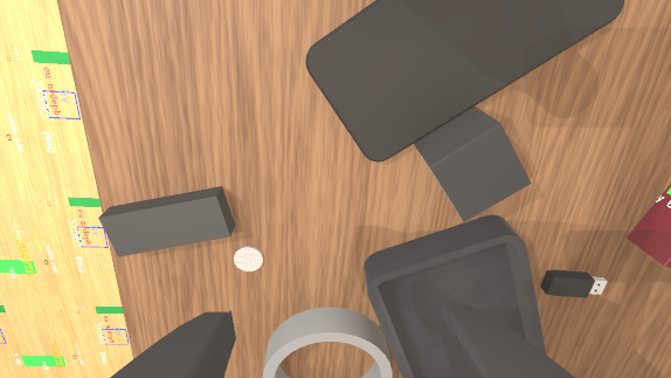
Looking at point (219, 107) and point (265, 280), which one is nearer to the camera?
point (219, 107)

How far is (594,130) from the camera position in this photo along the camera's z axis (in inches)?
8.99

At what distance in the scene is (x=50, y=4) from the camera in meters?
0.789

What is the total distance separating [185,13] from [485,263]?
0.236 meters

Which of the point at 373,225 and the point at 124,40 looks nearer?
the point at 124,40

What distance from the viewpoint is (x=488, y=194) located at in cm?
20.0

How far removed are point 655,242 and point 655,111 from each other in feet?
0.273

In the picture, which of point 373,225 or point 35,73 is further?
point 35,73

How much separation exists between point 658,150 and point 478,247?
0.129 meters

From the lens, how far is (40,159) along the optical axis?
3.039 feet

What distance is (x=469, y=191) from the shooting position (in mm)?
198

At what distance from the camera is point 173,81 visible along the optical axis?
20.9 centimetres

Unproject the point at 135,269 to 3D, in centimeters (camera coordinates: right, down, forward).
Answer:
(-13.2, 5.3, 25.9)

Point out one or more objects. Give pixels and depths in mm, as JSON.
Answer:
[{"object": "block", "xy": [168, 221], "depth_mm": 229}, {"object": "tray", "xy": [449, 283], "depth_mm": 270}, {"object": "phone", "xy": [450, 48], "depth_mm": 198}, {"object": "cube", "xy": [474, 162], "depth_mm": 192}, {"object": "plug", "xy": [572, 283], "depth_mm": 265}, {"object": "coin", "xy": [248, 259], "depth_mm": 256}]

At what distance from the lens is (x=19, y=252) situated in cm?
103.0

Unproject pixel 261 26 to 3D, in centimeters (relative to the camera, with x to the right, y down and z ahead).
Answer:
(-3.8, -8.3, 19.9)

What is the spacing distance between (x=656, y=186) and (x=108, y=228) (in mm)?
342

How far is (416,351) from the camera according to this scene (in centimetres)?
29.6
